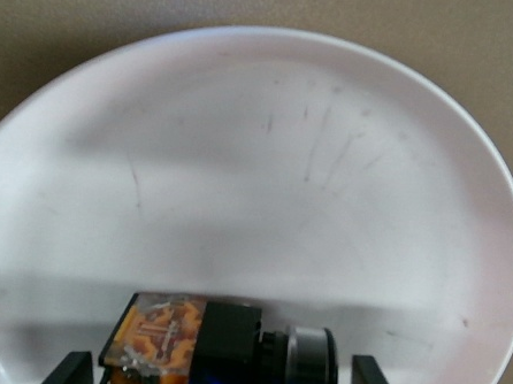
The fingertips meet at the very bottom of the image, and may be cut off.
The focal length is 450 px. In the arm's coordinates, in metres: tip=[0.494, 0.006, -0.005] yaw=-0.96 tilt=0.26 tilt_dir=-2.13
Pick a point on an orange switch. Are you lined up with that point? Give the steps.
Orange switch: pixel (197, 368)
Where the gripper would land: (226, 364)
Gap right in the image: about -0.009 m
Gap up in the image: about 0.027 m
Image right, in the arm's axes = (cos(yaw), sin(yaw)) = (cos(-0.96), sin(-0.96)) = (0.574, -0.819)
Image up, in the arm's axes = (-sin(yaw), cos(yaw)) = (0.819, 0.574)
Move = gap right * image right + gap up * image up = -0.009 * (0.574, -0.819) + 0.027 * (0.819, 0.574) = (0.017, 0.023) m
Goal = tip + move = (0.494, 0.006) + (0.017, 0.023) = (0.511, 0.029) m
Distance to move = sqrt(0.017^2 + 0.023^2) = 0.029 m
Lined up (within 0.02 m)? 0.029 >= 0.02, so no
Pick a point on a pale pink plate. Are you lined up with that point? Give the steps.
Pale pink plate: pixel (231, 156)
Where the gripper would land: (226, 364)
Gap right in the image: about 0.003 m
Gap up in the image: about 0.080 m
Image right, in the arm's axes = (cos(yaw), sin(yaw)) = (cos(-0.96), sin(-0.96)) = (0.574, -0.819)
Image up, in the arm's axes = (-sin(yaw), cos(yaw)) = (0.819, 0.574)
Move = gap right * image right + gap up * image up = 0.003 * (0.574, -0.819) + 0.080 * (0.819, 0.574) = (0.067, 0.043) m
Goal = tip + move = (0.494, 0.006) + (0.067, 0.043) = (0.561, 0.049) m
Distance to move = sqrt(0.067^2 + 0.043^2) = 0.080 m
Lined up (within 0.02 m)? 0.080 >= 0.02, so no
